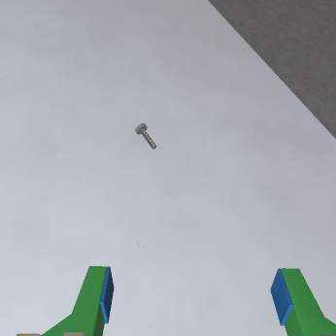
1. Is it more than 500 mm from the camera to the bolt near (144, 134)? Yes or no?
no
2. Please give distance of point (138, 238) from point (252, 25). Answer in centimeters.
around 225.0 cm
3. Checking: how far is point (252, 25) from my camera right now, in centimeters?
around 213.5 cm
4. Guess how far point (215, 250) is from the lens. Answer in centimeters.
around 20.4 cm
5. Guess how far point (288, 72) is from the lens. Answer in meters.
around 1.949 m
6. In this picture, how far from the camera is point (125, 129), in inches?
around 9.5 in
